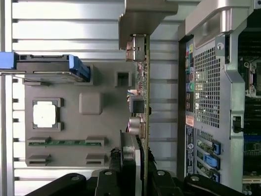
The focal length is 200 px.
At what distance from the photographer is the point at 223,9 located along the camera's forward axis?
0.239m

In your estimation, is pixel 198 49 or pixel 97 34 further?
pixel 97 34

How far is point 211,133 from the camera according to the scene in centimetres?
28.2

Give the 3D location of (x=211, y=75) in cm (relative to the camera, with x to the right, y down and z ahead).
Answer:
(11.6, -3.1, 28.3)

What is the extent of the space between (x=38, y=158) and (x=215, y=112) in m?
0.316

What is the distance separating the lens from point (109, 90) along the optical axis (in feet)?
1.269

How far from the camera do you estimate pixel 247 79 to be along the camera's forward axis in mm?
389

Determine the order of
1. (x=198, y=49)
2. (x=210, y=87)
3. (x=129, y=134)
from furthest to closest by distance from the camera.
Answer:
(x=198, y=49), (x=210, y=87), (x=129, y=134)

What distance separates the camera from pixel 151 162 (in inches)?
4.95

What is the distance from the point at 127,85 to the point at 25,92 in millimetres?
202

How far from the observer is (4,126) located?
382 millimetres

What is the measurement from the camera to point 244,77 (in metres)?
0.388

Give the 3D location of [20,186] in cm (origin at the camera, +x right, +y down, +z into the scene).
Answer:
(-22.5, 18.3, 38.5)

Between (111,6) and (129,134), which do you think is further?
(111,6)

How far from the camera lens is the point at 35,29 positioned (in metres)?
0.384

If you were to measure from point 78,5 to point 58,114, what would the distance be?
221mm

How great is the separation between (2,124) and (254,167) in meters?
0.513

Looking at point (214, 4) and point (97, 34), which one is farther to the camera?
point (97, 34)

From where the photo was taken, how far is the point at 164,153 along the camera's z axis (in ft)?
1.312

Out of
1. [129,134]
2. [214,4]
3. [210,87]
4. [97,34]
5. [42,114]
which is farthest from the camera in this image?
[97,34]

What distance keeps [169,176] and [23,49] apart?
390 millimetres

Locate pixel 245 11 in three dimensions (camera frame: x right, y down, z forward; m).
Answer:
(0.137, -0.102, 0.235)

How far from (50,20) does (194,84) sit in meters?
0.306
